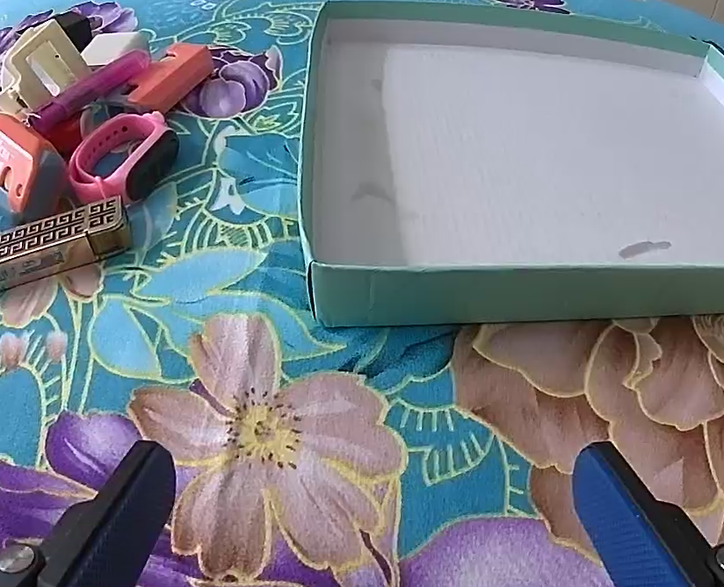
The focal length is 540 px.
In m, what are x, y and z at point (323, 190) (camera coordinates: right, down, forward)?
(-0.016, -0.043, 0.224)

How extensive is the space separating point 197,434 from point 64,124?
18.4 centimetres

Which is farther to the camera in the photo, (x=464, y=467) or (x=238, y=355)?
(x=238, y=355)

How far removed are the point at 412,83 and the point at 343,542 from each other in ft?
0.79

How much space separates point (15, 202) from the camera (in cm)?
19.9

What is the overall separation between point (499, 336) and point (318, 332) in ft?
0.20

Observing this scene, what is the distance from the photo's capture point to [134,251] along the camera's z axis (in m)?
0.20

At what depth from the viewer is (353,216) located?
0.707 feet

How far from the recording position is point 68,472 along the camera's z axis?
14.3 cm

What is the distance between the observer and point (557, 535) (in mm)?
137

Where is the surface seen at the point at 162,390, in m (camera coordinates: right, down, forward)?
(-0.064, 0.031, 0.163)

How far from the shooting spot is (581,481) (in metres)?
0.11

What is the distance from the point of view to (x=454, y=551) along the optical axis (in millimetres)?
135

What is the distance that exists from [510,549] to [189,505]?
9.2 centimetres

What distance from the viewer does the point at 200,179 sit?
0.23 meters

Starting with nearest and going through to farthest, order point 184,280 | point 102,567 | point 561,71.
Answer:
point 102,567 → point 184,280 → point 561,71

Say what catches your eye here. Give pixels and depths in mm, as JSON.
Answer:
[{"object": "shallow teal box lid", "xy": [593, 304], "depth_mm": 177}]

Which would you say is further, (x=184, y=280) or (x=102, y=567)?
(x=184, y=280)
